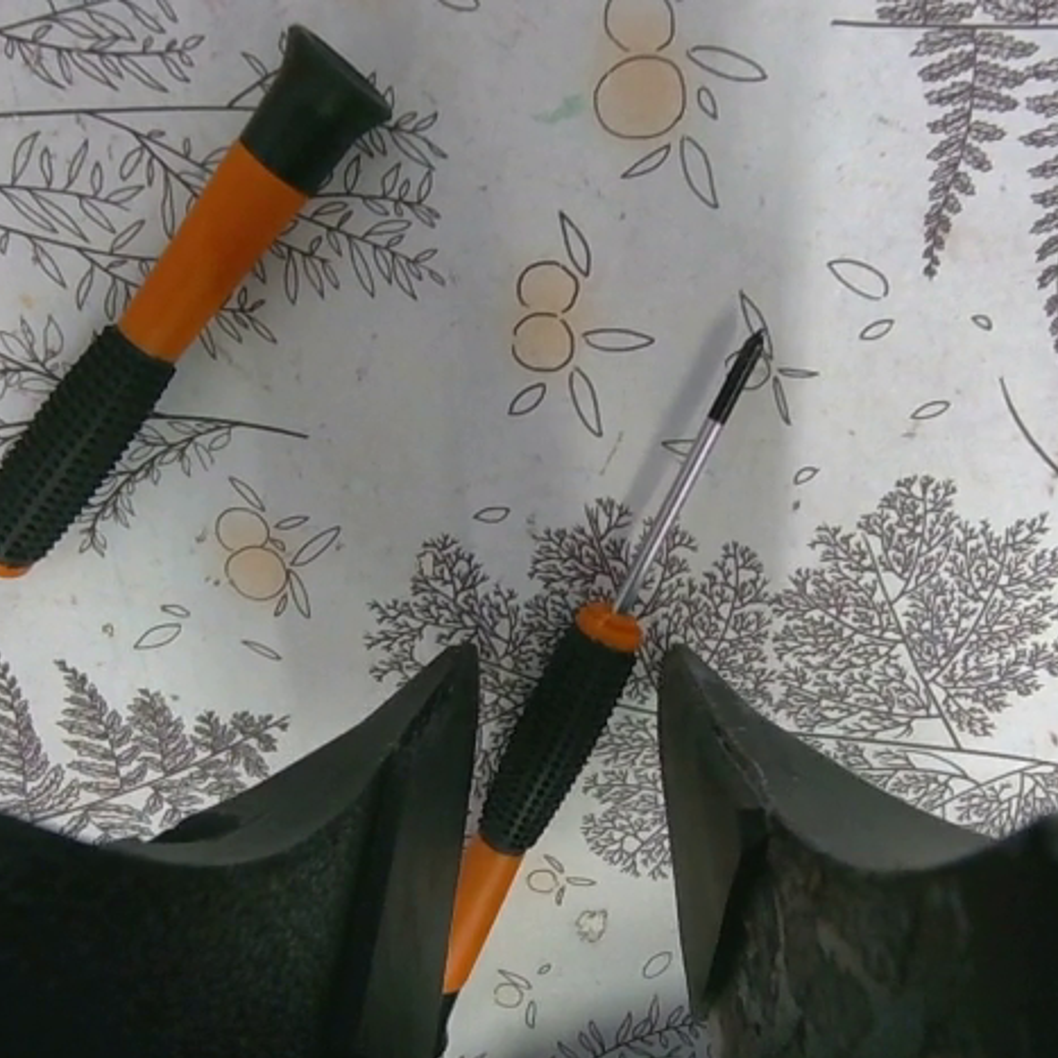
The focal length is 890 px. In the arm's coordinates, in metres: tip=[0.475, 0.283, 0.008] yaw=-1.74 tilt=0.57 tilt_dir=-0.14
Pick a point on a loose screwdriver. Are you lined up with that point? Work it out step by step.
Loose screwdriver: pixel (544, 760)
Where the gripper would land: (565, 664)
Offset right in the image ≈ -0.004 m
Offset up in the image ≈ -0.015 m
Image right, in the arm's axes = (cos(yaw), sin(yaw)) = (cos(-1.74), sin(-1.74)) = (-0.168, -0.986)
Image up, in the arm's axes = (-sin(yaw), cos(yaw)) = (0.986, -0.168)
Move = offset right × image right + offset up × image up = -0.004 × (-0.168, -0.986) + (-0.015) × (0.986, -0.168) = (-0.014, 0.006) m
Goal = tip + move = (0.475, 0.283) + (-0.014, 0.006) = (0.461, 0.289) m
Distance to move = √((-0.014)² + 0.006²) = 0.015 m
Lined up (within 0.02 m)? 0.015 < 0.02, so yes
